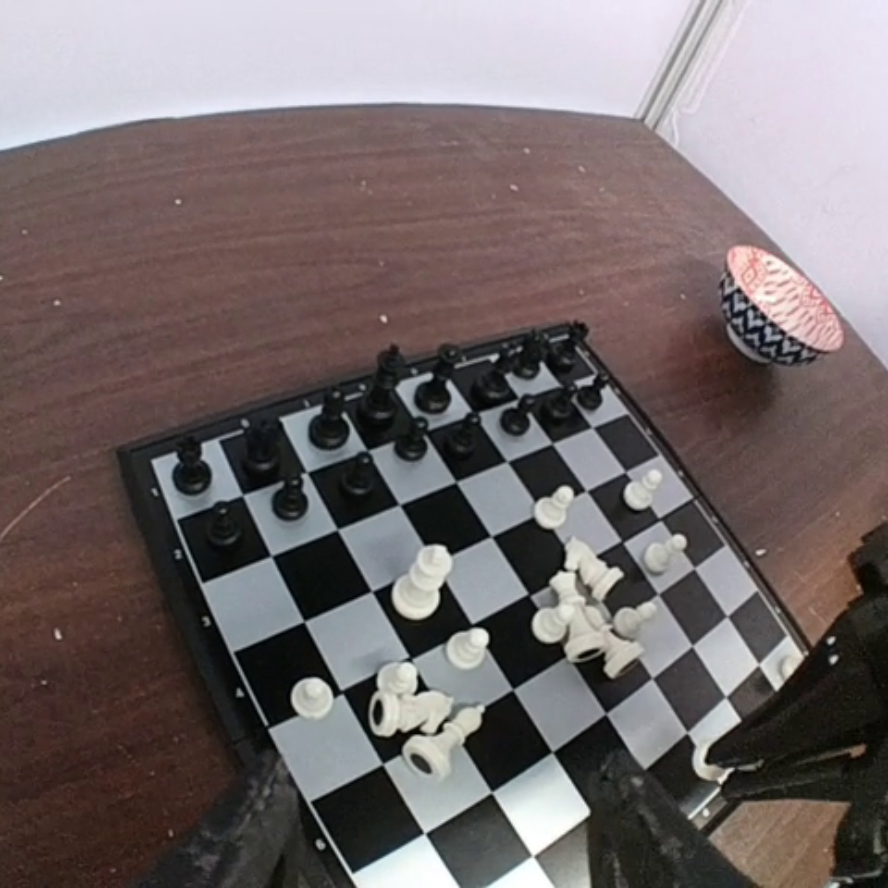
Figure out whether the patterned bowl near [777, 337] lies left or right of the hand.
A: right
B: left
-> A
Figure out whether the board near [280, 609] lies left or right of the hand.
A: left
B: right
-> A
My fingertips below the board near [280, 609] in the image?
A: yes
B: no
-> A
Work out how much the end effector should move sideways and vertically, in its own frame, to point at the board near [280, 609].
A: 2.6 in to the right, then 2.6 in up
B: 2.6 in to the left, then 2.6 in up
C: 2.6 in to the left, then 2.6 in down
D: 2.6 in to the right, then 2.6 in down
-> C
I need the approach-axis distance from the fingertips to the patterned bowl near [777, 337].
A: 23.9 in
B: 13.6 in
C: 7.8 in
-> B
